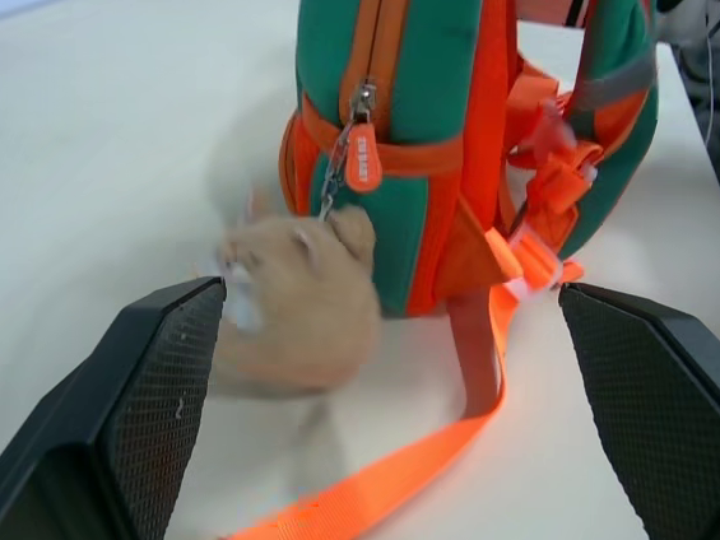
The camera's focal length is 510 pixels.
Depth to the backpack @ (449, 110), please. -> 19.7 cm
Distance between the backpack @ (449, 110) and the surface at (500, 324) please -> 11.8 cm
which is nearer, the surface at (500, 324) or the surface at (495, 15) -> the surface at (495, 15)
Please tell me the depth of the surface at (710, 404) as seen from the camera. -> 6.3 cm
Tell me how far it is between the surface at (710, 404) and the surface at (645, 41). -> 20.4 cm
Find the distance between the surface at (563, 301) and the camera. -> 10.7 cm
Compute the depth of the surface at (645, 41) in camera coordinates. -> 21.2 cm
